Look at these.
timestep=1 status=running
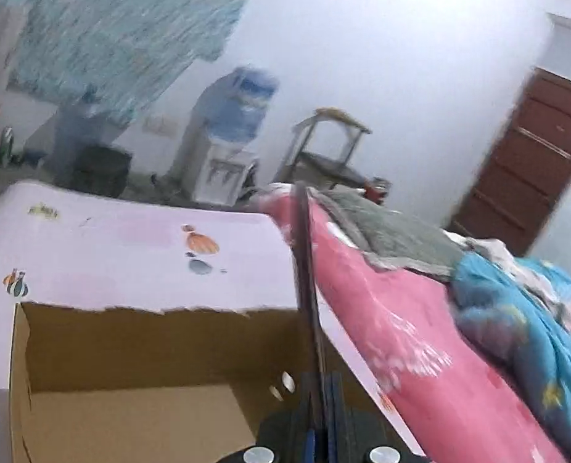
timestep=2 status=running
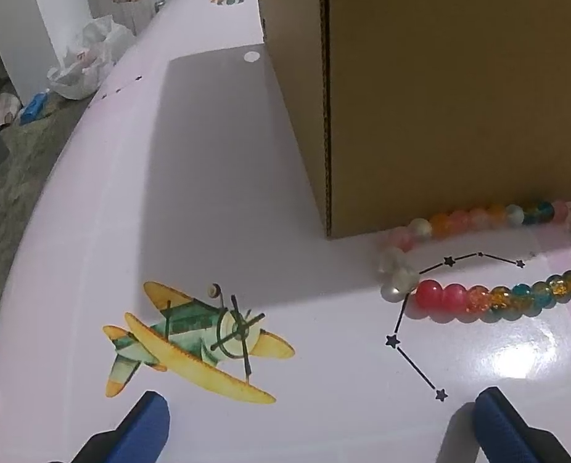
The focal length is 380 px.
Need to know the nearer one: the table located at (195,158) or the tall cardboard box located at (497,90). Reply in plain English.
The closer one is the tall cardboard box.
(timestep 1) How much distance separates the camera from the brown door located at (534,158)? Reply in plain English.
Somewhere near 251 centimetres.
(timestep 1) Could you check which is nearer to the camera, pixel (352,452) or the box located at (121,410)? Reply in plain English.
pixel (352,452)
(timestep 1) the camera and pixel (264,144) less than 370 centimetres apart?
Yes.
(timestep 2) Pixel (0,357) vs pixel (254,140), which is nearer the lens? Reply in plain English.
Pixel (0,357) is closest.
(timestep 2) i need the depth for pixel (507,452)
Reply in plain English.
The camera is 7 centimetres from pixel (507,452).
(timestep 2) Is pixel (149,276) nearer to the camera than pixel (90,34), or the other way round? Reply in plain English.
Pixel (149,276) sits closer.
